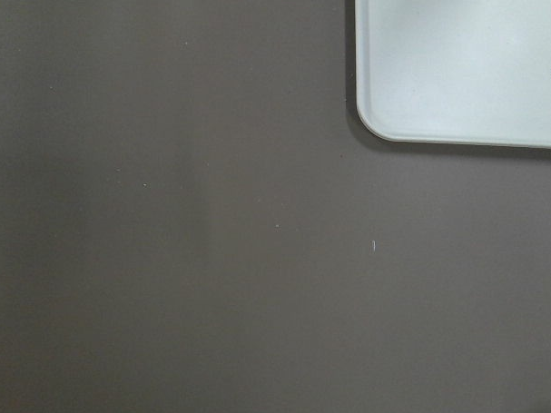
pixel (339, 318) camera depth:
332 mm
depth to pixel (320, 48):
382 mm
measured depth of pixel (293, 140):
362 mm
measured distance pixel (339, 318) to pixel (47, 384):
223 mm
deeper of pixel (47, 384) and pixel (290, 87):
pixel (290, 87)
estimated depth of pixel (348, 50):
383 mm
